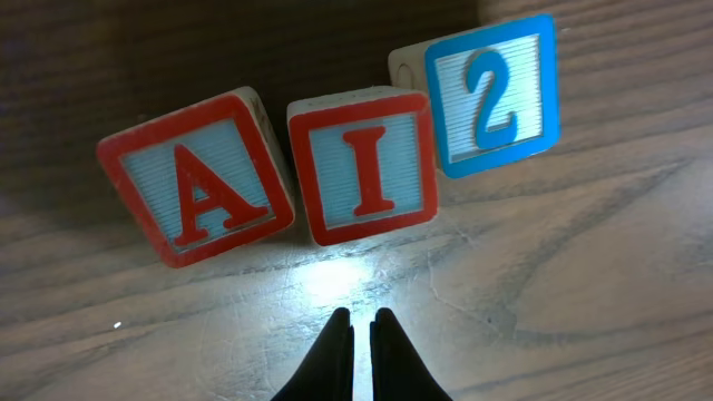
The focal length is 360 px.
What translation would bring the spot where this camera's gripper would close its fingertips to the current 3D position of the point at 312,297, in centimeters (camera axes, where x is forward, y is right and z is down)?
(2.6, -1.5, -0.1)

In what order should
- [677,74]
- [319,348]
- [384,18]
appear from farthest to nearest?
[677,74] → [384,18] → [319,348]

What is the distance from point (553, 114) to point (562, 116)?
0.041 metres

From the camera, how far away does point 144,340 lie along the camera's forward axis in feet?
0.376

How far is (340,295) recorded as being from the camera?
12.3 centimetres

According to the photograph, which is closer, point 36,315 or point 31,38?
point 31,38

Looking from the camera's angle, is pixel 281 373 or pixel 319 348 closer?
pixel 319 348

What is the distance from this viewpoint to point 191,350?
119mm

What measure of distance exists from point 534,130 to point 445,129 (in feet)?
0.072

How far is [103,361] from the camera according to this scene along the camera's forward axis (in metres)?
0.114

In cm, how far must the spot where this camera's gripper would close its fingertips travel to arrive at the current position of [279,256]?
3.5

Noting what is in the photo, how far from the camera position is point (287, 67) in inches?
3.80

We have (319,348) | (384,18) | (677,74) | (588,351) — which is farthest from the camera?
(588,351)

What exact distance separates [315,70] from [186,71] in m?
0.033

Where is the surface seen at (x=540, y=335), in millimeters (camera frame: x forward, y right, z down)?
(148, 75, 55)

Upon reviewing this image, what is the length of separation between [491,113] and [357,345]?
0.309 ft

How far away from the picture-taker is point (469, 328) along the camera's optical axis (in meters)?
0.139

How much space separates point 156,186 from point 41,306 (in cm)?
7.1

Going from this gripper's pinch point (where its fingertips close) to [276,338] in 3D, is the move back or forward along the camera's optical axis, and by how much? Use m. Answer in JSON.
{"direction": "forward", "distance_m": 0.029}

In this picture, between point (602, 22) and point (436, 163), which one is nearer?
point (436, 163)

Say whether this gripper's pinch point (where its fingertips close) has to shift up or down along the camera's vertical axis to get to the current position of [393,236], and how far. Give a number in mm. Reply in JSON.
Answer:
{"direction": "up", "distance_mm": 22}

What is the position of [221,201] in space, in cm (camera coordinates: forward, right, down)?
(7.4, -2.8, 0.0)

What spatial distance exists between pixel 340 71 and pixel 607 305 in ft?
0.472

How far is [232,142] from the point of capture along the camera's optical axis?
0.071m

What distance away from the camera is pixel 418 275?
4.99 inches

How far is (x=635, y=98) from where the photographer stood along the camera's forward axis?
0.394 ft

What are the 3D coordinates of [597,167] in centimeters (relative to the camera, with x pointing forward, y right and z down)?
(12.6, 8.4, -1.2)
